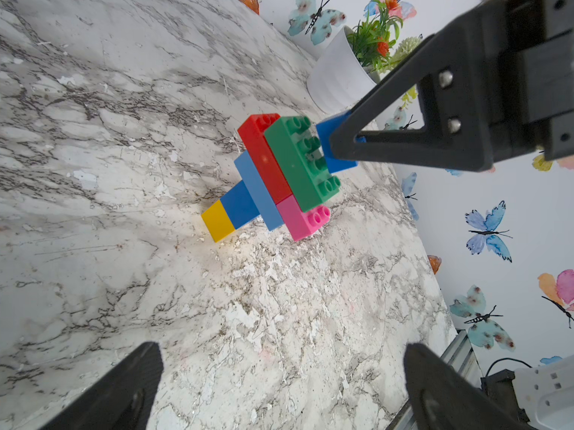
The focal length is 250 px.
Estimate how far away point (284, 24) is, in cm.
58.6
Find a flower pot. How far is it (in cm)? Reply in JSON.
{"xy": [340, 81], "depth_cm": 49.4}
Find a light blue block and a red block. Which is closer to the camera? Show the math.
Light blue block: pixel (258, 190), depth ≈ 19.0 cm
Red block: pixel (252, 128), depth ≈ 16.8 cm
Compare the depths: 16.8 < 19.0
Closer to the camera: red block
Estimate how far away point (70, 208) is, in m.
0.189
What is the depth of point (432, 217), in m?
0.747
